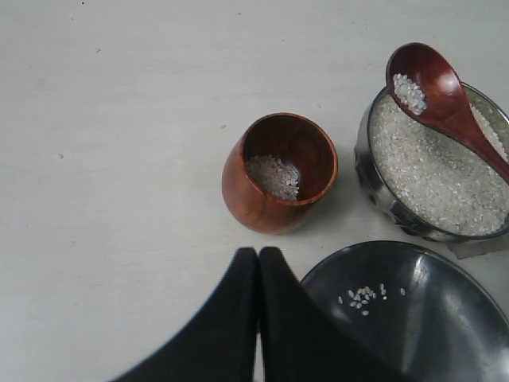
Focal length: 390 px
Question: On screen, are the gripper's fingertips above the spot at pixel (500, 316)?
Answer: Yes.

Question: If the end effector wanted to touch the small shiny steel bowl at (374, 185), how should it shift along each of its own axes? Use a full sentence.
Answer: The gripper should go 8.6 cm to the right, 3.6 cm down and 16.2 cm forward.

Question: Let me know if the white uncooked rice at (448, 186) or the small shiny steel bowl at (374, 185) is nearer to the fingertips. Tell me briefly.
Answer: Pretty sure it's the small shiny steel bowl.

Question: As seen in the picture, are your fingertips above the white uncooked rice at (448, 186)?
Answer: No.

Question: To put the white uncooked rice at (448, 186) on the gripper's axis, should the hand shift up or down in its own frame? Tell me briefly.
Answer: Shift down.

